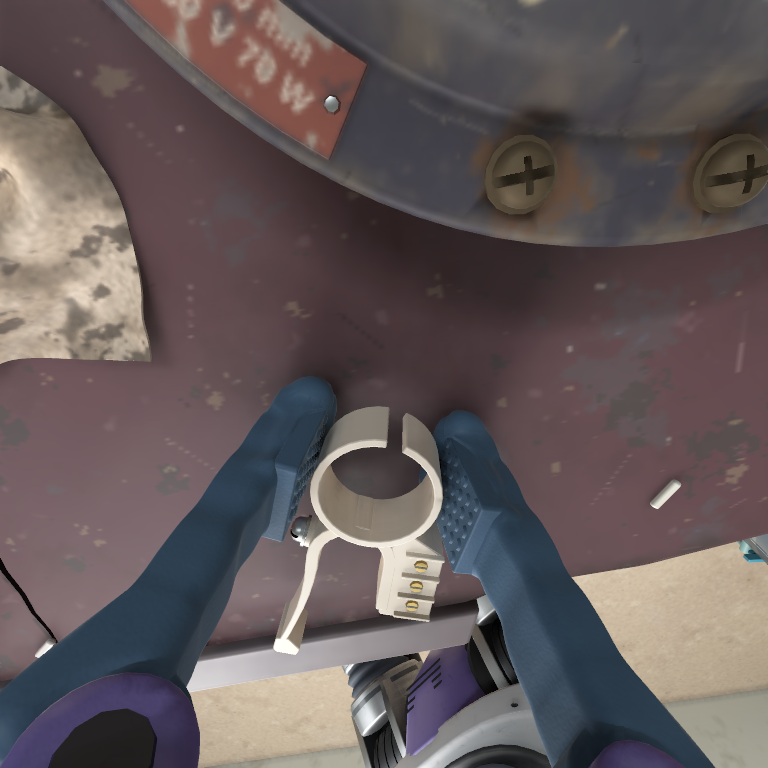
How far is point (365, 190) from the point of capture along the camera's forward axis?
72 millimetres

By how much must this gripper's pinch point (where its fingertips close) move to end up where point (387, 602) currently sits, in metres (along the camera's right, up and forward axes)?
(0.002, -0.050, -0.002)

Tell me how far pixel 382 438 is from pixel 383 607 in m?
0.061

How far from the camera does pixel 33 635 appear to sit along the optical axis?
175 mm

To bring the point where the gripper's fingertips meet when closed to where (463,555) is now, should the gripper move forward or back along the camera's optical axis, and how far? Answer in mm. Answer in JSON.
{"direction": "back", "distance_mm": 30}

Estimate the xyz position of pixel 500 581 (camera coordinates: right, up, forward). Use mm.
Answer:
(25, -43, 95)

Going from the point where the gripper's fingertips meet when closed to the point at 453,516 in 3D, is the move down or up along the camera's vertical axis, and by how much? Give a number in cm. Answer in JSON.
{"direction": "down", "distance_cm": 1.8}

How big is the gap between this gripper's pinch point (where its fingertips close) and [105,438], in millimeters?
86

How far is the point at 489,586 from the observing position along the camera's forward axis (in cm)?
9.9

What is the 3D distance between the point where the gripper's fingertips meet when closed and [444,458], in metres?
0.022

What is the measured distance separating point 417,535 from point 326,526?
24 millimetres

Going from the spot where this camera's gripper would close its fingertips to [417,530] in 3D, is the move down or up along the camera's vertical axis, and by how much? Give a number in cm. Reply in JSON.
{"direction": "down", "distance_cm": 2.2}

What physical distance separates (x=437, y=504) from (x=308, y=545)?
4.3cm

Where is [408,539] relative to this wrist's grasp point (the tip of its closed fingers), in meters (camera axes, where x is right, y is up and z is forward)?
(0.008, -0.025, -0.017)

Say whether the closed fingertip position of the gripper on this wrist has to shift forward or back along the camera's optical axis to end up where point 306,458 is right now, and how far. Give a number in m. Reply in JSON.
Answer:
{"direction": "back", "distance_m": 0.031}

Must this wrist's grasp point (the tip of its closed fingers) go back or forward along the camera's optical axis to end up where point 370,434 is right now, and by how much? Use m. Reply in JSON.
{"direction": "back", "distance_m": 0.027}

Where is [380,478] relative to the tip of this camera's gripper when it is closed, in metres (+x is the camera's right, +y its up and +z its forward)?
(0.000, -0.015, 0.011)

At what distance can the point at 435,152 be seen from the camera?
0.070 m

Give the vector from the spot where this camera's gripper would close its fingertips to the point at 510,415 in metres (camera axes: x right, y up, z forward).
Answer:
(0.040, 0.007, 0.001)

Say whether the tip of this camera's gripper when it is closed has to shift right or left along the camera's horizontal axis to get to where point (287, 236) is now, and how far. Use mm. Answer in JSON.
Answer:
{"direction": "left", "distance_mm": 23}
